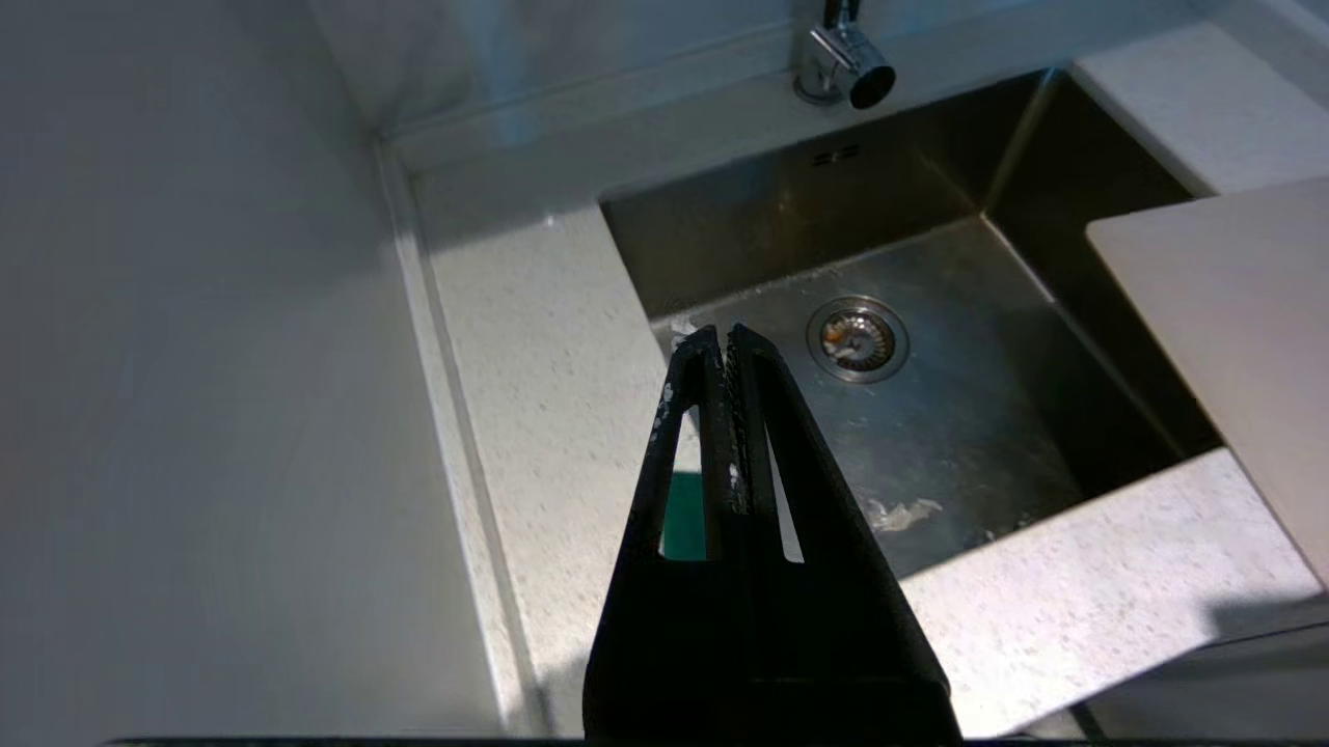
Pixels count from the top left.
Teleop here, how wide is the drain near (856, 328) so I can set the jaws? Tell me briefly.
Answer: Maybe 11.4 centimeters.
